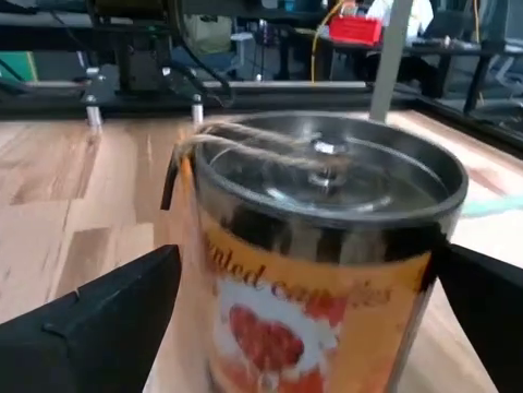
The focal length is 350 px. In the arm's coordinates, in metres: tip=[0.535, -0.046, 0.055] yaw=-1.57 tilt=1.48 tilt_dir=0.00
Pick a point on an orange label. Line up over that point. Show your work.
Orange label: pixel (288, 326)
Going straight down, the gripper lands at: (306, 380)
Offset right in the image ≈ -0.009 m
Offset up in the image ≈ -0.028 m (as if seen from straight overhead; perspective puts the point's pixel above the landing spot)
Image right, in the arm's axes = (cos(yaw), sin(yaw)) = (cos(-1.57), sin(-1.57)) = (0.001, -1.000)
Image up, in the arm's axes = (-sin(yaw), cos(yaw)) = (1.000, 0.001)
Move = offset right * image right + offset up * image up = -0.009 * (0.001, -1.000) + (-0.028) * (1.000, 0.001) = (-0.028, 0.009) m
Target = tip + move = (0.535, -0.046) + (-0.028, 0.009) = (0.507, -0.037) m
Length of the move = sqrt((-0.028)^2 + 0.009^2) = 0.029 m
Lined up to begin with (within 0.02 m)? 0.029 >= 0.02, so no
